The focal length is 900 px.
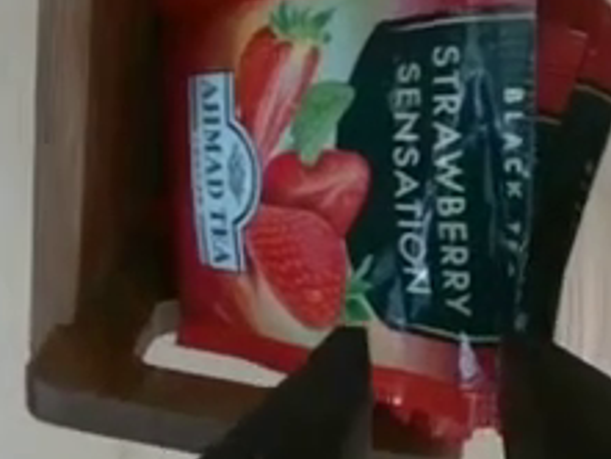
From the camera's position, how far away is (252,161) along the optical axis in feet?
0.438

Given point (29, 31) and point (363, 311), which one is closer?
point (363, 311)

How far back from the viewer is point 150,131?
0.491ft

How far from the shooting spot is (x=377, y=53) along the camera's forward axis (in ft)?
0.377

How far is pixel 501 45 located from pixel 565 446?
0.153ft

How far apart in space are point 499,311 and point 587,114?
0.027 m

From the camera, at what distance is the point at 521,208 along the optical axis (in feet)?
0.349

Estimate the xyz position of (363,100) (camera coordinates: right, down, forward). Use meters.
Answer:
(0.008, -0.017, 0.118)

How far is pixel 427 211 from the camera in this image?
11.4cm

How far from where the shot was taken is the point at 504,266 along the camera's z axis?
0.109 metres

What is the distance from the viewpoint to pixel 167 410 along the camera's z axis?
0.139 metres

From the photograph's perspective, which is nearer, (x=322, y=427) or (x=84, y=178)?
(x=322, y=427)

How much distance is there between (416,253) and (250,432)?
0.046m

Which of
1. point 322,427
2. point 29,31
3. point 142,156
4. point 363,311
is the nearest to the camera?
point 322,427

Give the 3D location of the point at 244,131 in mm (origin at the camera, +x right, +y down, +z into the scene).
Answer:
(-9, -15, 133)

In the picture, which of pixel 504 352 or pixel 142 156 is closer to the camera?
pixel 504 352

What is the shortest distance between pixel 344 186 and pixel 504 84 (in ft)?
0.093

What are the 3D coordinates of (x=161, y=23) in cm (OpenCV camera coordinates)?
(-2.2, -3.3, 14.2)

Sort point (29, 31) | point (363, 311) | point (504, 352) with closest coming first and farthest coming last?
point (504, 352) < point (363, 311) < point (29, 31)

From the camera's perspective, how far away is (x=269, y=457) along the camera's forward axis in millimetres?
73

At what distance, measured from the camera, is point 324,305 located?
12.9cm

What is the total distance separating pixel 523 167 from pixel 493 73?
0.012m

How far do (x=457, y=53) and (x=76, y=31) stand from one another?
0.190 ft
